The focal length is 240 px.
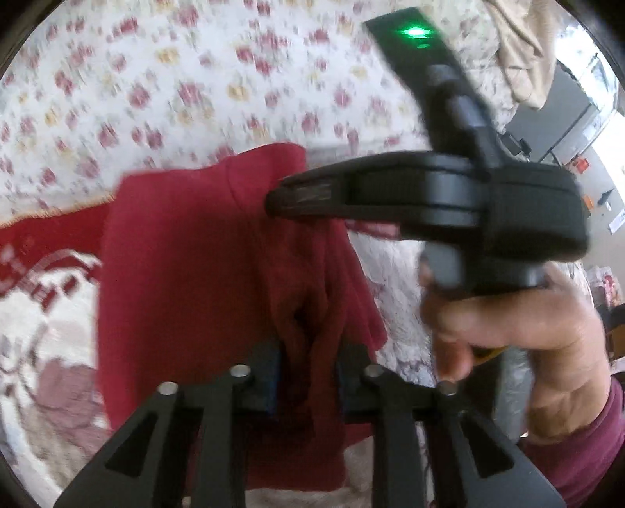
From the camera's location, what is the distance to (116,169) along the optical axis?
20.6cm

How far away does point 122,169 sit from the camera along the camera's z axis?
210 millimetres

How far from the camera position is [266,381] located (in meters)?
0.073

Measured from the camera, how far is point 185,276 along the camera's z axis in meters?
0.125

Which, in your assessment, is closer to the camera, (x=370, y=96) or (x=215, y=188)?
(x=215, y=188)

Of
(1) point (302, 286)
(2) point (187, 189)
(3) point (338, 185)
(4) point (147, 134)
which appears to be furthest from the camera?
(4) point (147, 134)

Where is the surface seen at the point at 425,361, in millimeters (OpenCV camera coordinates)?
(116, 99, 204)

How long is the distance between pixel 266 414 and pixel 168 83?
12.05 inches

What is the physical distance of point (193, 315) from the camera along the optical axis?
11.6 cm

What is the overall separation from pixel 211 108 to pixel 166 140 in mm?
64

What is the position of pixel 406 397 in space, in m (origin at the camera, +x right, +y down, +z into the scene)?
(0.030, 0.042, 0.061)

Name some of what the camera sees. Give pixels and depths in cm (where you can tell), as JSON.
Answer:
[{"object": "dark red knitted garment", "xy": [203, 253], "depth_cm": 13.4}, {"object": "maroon sleeve", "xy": [586, 460]}]

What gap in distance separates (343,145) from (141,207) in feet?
0.880

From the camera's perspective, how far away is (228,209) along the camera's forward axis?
149 mm

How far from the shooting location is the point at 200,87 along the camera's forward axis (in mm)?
196

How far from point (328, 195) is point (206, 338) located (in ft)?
0.308

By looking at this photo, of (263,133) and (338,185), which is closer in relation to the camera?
(338,185)

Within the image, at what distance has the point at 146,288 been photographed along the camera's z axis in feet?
0.378
